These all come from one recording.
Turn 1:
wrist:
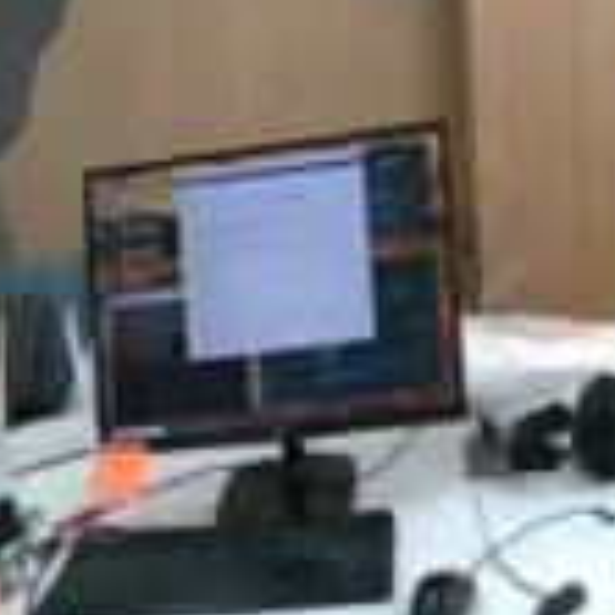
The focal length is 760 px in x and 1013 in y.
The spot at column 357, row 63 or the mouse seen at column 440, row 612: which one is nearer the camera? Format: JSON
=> {"estimate": "mouse seen at column 440, row 612"}
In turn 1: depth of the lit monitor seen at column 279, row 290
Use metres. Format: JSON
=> {"estimate_m": 1.10}
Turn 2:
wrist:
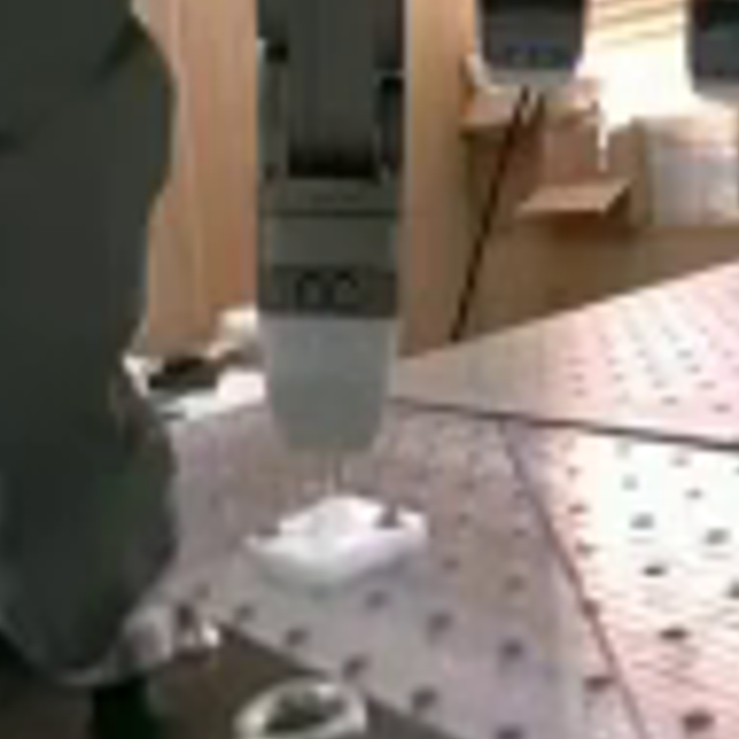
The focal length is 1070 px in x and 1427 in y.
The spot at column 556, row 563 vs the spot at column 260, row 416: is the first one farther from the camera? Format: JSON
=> {"estimate": false}
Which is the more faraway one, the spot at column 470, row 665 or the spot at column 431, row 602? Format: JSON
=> {"estimate": "spot at column 431, row 602"}
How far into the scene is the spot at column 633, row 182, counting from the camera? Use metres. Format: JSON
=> {"estimate_m": 3.01}
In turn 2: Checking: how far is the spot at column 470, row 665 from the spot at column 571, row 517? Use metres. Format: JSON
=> {"estimate_m": 0.09}
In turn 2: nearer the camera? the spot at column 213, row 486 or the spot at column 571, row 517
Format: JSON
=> {"estimate": "spot at column 571, row 517"}
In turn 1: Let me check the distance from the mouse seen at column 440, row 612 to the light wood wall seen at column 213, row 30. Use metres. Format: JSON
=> {"estimate_m": 2.07}
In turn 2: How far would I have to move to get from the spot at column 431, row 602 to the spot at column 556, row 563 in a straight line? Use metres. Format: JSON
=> {"estimate_m": 0.04}
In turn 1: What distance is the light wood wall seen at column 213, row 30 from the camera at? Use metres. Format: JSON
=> {"estimate_m": 2.59}
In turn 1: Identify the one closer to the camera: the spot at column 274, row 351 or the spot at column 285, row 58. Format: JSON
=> {"estimate": "spot at column 274, row 351"}
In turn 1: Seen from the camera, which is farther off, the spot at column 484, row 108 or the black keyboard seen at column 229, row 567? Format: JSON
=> {"estimate": "spot at column 484, row 108"}
